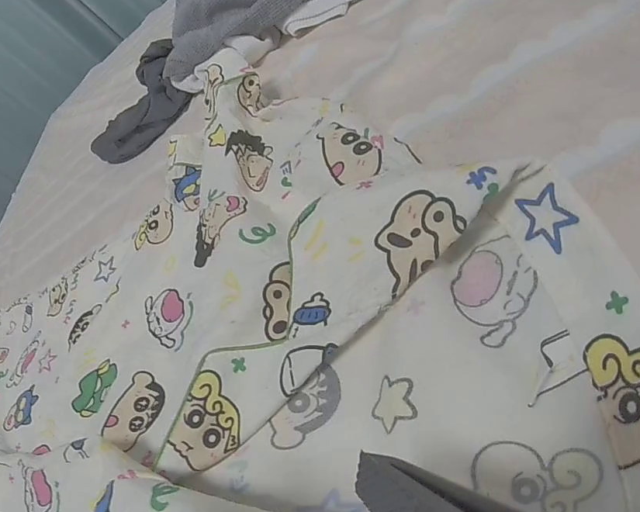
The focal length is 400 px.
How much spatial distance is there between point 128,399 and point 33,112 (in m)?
1.686

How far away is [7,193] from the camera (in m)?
1.541

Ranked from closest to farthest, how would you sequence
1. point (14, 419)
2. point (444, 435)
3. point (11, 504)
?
point (444, 435) < point (11, 504) < point (14, 419)

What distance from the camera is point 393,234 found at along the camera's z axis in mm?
185

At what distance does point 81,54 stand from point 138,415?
1569 mm

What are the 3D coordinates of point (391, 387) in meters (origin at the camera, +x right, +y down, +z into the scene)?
(0.029, 0.049, 0.157)

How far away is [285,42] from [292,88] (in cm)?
8.2

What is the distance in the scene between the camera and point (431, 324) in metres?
0.162

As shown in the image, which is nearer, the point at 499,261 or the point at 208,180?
the point at 499,261

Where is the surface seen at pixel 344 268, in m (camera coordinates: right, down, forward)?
(0.012, 0.006, 0.194)

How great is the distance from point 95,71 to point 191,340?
47.61 inches

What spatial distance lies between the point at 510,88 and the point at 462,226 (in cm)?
10.5

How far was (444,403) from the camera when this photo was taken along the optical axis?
0.145 m

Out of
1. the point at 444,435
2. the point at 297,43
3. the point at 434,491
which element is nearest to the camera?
the point at 434,491

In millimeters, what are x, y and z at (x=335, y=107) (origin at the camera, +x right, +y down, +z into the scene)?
(13, -91, 249)

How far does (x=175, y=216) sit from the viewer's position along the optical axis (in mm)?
303

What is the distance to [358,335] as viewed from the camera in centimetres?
17.9

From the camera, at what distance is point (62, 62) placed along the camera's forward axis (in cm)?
124.2

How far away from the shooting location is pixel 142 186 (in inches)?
15.21

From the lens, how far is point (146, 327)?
0.260 m

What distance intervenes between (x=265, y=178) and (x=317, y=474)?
0.180m

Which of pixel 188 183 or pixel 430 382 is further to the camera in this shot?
pixel 188 183

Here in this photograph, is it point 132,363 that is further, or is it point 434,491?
point 132,363
